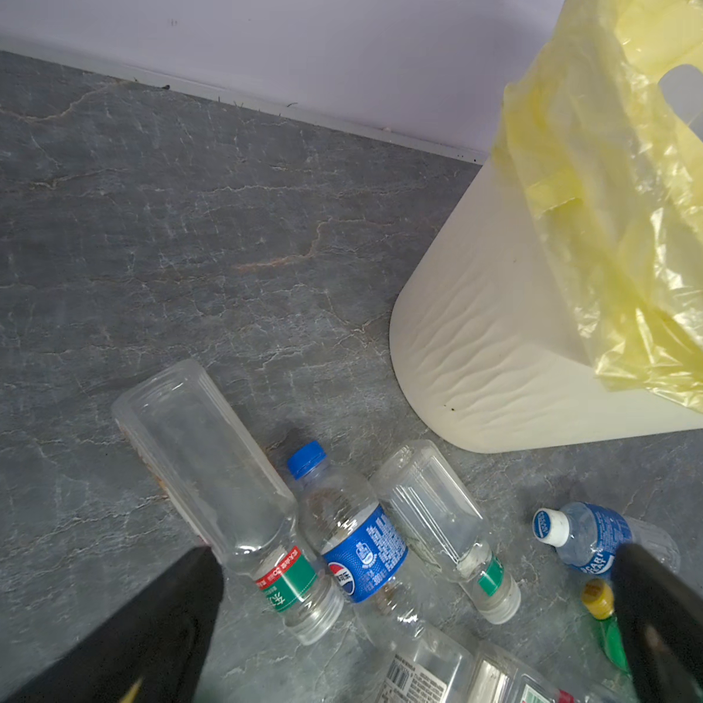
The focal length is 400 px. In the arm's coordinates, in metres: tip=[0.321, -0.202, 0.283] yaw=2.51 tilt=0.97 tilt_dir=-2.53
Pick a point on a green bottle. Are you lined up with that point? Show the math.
Green bottle: at (597, 596)
Where the gripper would land if it went straight down: (271, 555)
Gap right in the picture: about 0.316 m
Gap up in the picture: about -0.042 m
Picture right, in the arm's axes = (cos(yaw), sin(yaw)) = (cos(2.51), sin(2.51)) = (-0.807, 0.590)
Picture up, in the arm's axes = (-sin(yaw), cos(yaw)) = (-0.590, -0.807)
Move = gap right * picture right + gap up * picture up = 0.316 * (-0.807, 0.590) + (-0.042) * (-0.590, -0.807) = (-0.230, 0.220) m
Target = tip + move = (0.321, -0.202) + (-0.230, 0.220) = (0.091, 0.018) m
Length of the move = sqrt((-0.230)^2 + 0.220^2) = 0.318 m
Lined up (within 0.02 m)? 0.318 >= 0.02, so no
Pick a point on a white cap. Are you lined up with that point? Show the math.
White cap: at (550, 521)
Where the gripper would land if it went straight down: (271, 555)
Gap right in the picture: about 0.261 m
Gap up in the picture: about 0.022 m
Picture right, in the arm's axes = (cos(yaw), sin(yaw)) = (cos(2.51), sin(2.51)) = (-0.807, 0.590)
Picture up, in the arm's axes = (-sin(yaw), cos(yaw)) = (-0.590, -0.807)
Move = gap right * picture right + gap up * picture up = 0.261 * (-0.807, 0.590) + 0.022 * (-0.590, -0.807) = (-0.224, 0.136) m
Target = tip + move = (0.321, -0.202) + (-0.224, 0.136) = (0.097, -0.066) m
Length of the move = sqrt((-0.224)^2 + 0.136^2) = 0.262 m
Lined up (within 0.02 m)? 0.262 >= 0.02, so no
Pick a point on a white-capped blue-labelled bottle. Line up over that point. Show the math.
White-capped blue-labelled bottle: at (586, 531)
Where the gripper would land if it went straight down: (271, 555)
Gap right in the picture: about 0.293 m
Gap up in the picture: about 0.014 m
Picture right, in the arm's axes = (cos(yaw), sin(yaw)) = (cos(2.51), sin(2.51)) = (-0.807, 0.590)
Picture up, in the arm's axes = (-sin(yaw), cos(yaw)) = (-0.590, -0.807)
Move = gap right * picture right + gap up * picture up = 0.293 * (-0.807, 0.590) + 0.014 * (-0.590, -0.807) = (-0.245, 0.162) m
Target = tip + move = (0.321, -0.202) + (-0.245, 0.162) = (0.076, -0.040) m
Length of the move = sqrt((-0.245)^2 + 0.162^2) = 0.294 m
Lined up to begin with (within 0.02 m)? 0.294 >= 0.02, so no
